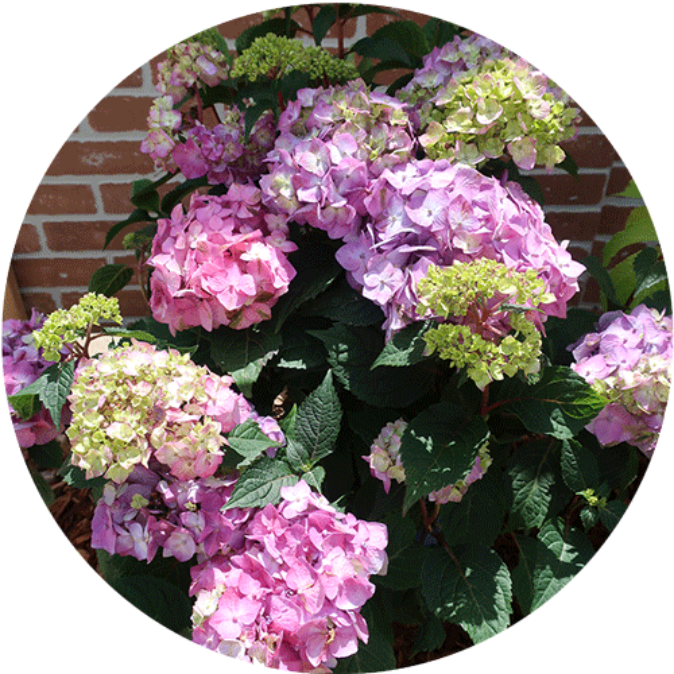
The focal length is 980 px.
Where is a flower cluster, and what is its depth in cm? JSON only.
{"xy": [450, 235], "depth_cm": 100.9}
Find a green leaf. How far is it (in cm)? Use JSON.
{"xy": [360, 374], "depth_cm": 107.2}
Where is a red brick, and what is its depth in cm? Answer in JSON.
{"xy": [100, 159], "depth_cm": 161.5}
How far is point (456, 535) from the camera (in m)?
1.100
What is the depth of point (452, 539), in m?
1.100
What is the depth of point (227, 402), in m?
0.996
